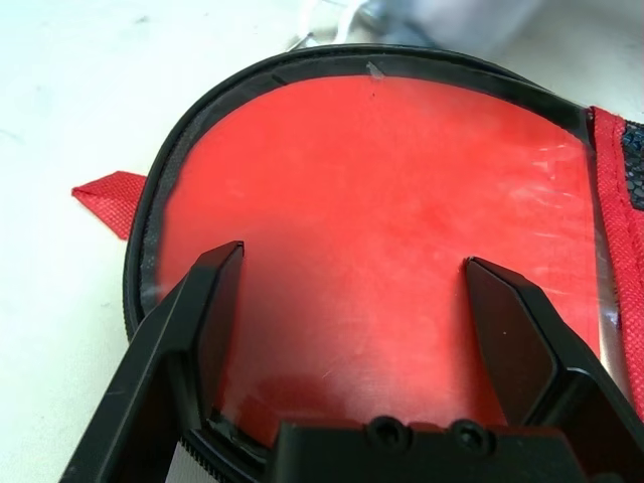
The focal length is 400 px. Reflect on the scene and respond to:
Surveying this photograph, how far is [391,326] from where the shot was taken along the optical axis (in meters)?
0.128

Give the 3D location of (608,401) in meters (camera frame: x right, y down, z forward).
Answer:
(0.054, 0.030, 0.075)

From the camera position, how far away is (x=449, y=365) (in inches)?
4.85

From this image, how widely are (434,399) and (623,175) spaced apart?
0.442ft

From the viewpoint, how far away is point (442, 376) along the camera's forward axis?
12.2 cm

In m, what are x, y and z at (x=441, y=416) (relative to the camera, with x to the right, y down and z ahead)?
(0.034, 0.050, 0.116)

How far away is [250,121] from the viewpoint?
162mm

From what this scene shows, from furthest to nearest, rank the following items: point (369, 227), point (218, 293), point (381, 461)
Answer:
1. point (369, 227)
2. point (218, 293)
3. point (381, 461)

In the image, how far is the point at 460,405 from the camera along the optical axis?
0.388 feet

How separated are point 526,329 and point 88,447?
0.091 meters

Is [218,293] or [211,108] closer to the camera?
[218,293]

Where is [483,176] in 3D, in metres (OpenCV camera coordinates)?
(0.064, -0.027, 0.160)

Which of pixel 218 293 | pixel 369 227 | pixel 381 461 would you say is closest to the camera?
pixel 381 461

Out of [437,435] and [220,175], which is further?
[220,175]

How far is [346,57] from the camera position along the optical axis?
0.600 feet

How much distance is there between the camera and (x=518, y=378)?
0.315 feet

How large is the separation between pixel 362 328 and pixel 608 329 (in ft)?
0.300

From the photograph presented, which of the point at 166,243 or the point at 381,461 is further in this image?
the point at 166,243

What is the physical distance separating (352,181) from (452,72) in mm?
82

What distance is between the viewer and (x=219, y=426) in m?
0.109

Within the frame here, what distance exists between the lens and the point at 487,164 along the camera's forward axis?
162 millimetres

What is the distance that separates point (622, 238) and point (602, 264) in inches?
0.56

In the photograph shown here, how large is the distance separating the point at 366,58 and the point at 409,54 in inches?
0.81
